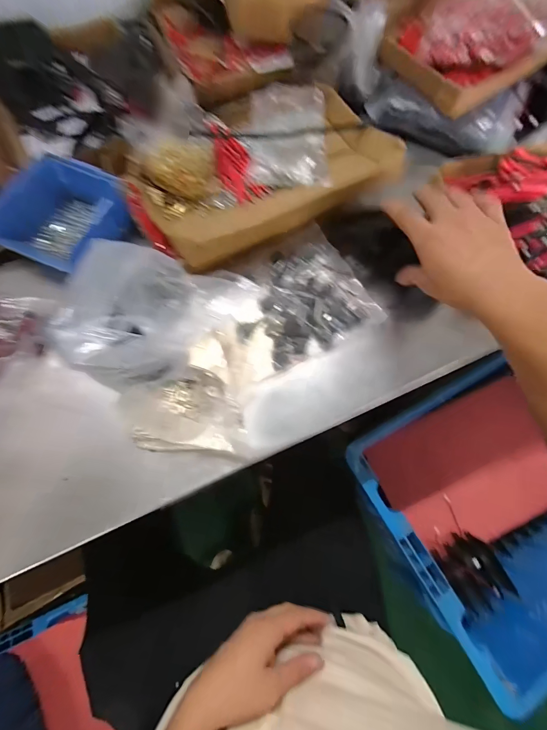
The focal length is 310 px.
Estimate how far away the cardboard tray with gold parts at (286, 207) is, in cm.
42.2
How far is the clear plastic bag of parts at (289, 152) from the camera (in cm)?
43.6
